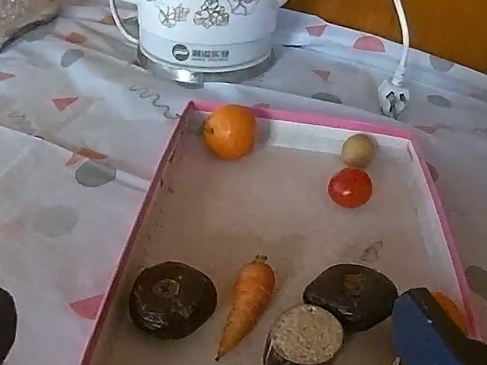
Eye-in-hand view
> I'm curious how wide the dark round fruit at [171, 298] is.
41mm.
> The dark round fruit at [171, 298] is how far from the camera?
212mm.
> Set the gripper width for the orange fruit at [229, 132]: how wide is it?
39mm.
